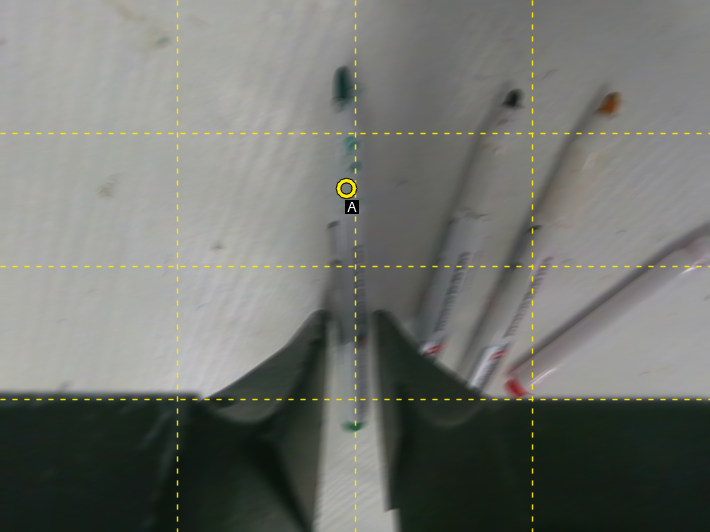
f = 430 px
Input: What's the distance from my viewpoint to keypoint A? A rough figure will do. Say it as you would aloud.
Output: Twelve centimetres.
